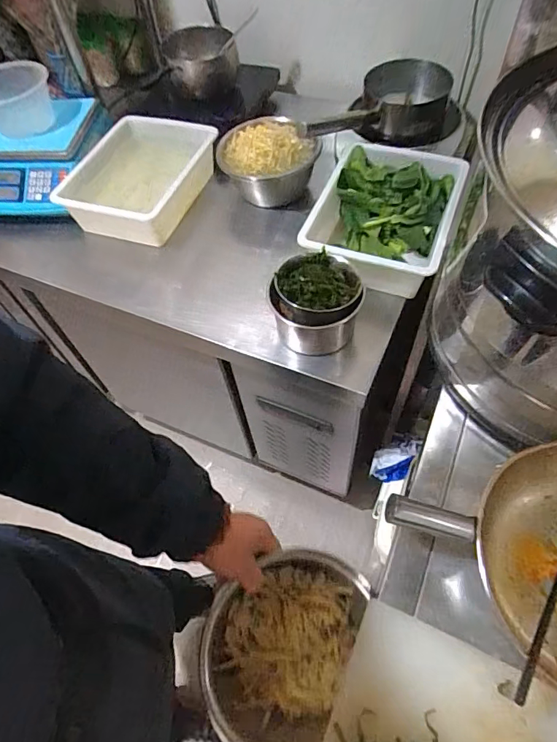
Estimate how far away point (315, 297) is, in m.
0.708
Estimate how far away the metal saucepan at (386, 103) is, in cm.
98.7
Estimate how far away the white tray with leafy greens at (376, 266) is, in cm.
87.2
